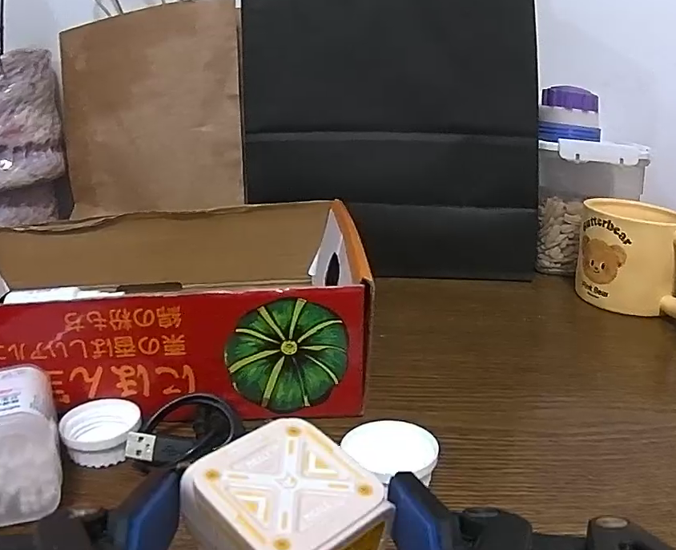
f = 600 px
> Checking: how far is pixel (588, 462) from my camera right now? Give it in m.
0.252 meters.
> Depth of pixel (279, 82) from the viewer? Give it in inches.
19.4 inches.
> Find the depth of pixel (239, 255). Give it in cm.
49.2 centimeters.
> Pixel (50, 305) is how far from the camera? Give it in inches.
10.3 inches.
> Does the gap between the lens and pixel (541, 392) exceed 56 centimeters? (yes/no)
No.
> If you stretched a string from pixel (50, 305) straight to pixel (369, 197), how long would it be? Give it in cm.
30.7 centimeters.
